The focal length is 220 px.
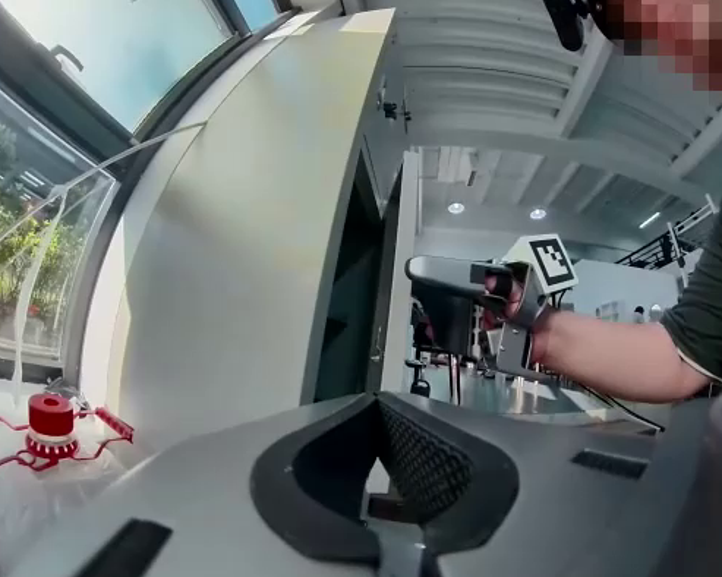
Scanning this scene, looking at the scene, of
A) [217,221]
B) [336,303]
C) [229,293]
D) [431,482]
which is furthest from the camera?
[336,303]

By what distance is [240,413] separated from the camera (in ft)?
0.607

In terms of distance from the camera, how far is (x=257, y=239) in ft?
0.773

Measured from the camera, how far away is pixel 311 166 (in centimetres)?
25.2

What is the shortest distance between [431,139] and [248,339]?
243.2 cm

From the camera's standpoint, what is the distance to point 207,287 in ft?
0.768

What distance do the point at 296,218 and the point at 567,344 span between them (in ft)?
1.092

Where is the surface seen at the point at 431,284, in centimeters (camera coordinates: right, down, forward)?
(6.8, -0.4, 20.7)

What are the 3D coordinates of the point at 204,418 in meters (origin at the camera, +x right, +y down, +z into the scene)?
(-0.171, 0.139, 0.191)

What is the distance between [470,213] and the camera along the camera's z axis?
5060mm

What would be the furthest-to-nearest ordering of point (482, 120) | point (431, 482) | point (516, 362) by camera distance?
point (482, 120) → point (516, 362) → point (431, 482)

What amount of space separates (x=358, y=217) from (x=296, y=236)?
0.267m

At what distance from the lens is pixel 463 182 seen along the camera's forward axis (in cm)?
432.7

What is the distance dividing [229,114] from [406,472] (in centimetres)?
63.1

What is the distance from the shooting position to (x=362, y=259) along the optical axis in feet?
1.715

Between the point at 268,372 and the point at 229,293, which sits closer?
the point at 268,372

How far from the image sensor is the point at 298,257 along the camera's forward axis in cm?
21.7

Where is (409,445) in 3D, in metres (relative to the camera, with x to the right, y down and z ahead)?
(0.020, 0.066, 0.079)

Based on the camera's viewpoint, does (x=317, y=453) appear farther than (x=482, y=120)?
No

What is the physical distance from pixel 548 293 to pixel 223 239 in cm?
37.0

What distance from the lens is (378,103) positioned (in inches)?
14.09

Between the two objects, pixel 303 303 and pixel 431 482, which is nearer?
pixel 431 482

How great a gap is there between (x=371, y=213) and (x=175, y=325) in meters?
0.382
